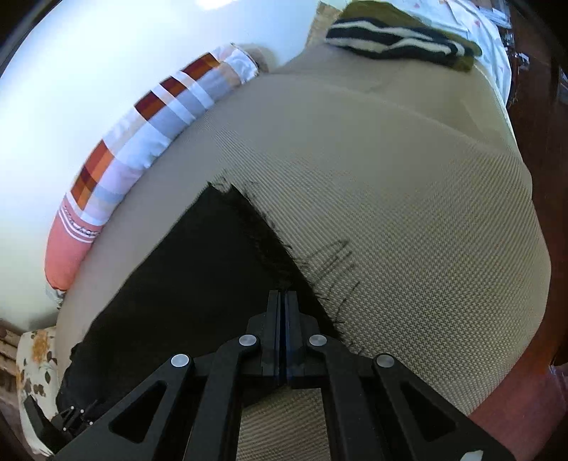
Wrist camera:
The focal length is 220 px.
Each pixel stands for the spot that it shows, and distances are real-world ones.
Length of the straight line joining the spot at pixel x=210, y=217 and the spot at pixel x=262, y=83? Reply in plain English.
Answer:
distance from the spot at pixel x=210, y=217 to the spot at pixel x=262, y=83 is roughly 34.3 centimetres
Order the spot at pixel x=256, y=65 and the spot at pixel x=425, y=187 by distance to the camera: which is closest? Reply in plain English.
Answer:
Between the spot at pixel x=256, y=65 and the spot at pixel x=425, y=187, the one that comes first in depth is the spot at pixel x=425, y=187.
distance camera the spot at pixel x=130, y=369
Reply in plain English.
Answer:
Relative to the camera, the spot at pixel x=130, y=369 sits at a depth of 17.6 centimetres.
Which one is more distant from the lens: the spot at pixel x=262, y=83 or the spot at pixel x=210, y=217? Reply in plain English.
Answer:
Of the spot at pixel x=262, y=83 and the spot at pixel x=210, y=217, the more remote from the camera is the spot at pixel x=262, y=83.
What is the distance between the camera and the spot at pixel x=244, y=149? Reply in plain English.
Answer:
From where the picture was taken, the spot at pixel x=244, y=149 is about 27.2 centimetres away.
